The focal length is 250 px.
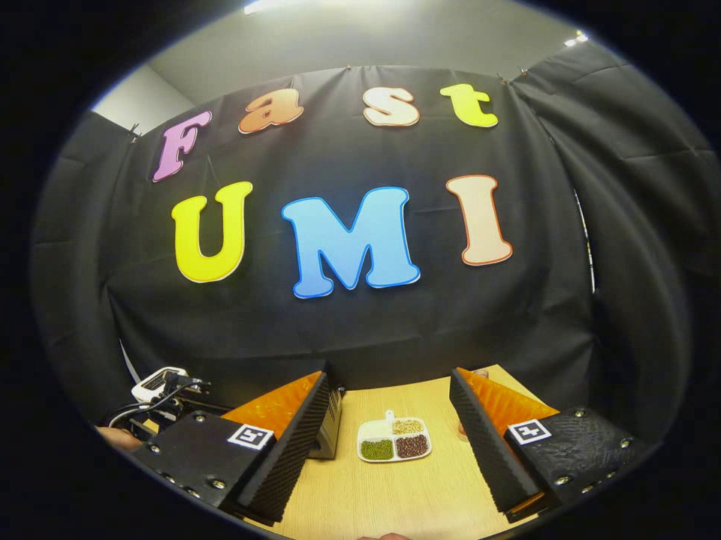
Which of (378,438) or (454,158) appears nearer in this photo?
(378,438)

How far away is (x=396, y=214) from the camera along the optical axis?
603 millimetres

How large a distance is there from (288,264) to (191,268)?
335mm

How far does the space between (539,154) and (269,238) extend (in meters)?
0.925

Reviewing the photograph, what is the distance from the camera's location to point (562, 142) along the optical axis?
0.488 metres

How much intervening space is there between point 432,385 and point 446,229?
515 mm

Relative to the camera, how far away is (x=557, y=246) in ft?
1.860

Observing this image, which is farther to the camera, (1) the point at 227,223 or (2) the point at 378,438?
(1) the point at 227,223

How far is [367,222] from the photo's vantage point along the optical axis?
60.4 centimetres

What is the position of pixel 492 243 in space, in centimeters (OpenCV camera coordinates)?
(37.0, -8.8, 59.8)

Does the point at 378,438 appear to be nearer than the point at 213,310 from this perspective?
Yes

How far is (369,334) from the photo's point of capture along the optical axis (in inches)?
24.43

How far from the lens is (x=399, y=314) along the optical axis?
0.616 meters

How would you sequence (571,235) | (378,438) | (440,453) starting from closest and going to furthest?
(440,453) → (378,438) → (571,235)

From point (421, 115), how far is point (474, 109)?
22.2 centimetres

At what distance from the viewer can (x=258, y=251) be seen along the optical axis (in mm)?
616

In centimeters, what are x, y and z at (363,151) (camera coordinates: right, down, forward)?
(0.2, -38.1, 60.5)

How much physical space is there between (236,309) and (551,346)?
102.2cm

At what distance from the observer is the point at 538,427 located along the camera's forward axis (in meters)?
0.052

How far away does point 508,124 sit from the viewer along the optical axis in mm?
583

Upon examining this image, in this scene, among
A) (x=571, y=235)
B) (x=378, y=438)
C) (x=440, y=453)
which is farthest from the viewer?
(x=571, y=235)

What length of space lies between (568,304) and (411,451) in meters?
0.692

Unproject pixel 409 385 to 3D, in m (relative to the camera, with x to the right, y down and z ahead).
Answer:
(0.142, 0.399, 0.639)
